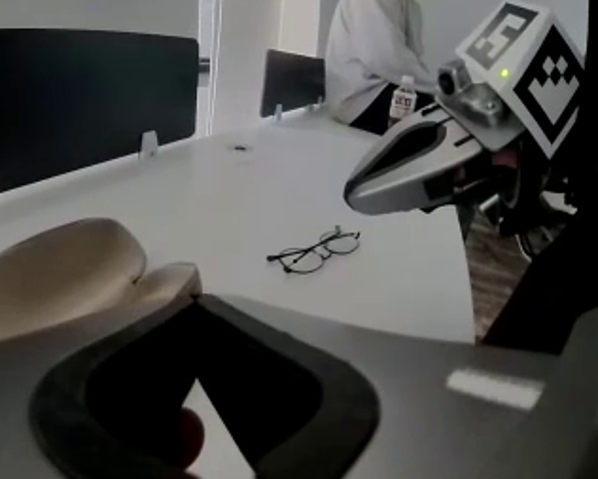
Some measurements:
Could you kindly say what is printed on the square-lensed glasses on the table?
The lenses are actually round, and no print is visible.
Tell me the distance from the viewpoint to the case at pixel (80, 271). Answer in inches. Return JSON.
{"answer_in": 8.1}
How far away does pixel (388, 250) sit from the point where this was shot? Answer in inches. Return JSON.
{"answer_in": 16.2}
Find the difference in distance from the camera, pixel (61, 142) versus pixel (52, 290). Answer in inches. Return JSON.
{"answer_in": 5.8}
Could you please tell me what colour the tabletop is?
White.
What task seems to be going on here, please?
Possibly putting eyeglasses into a case.
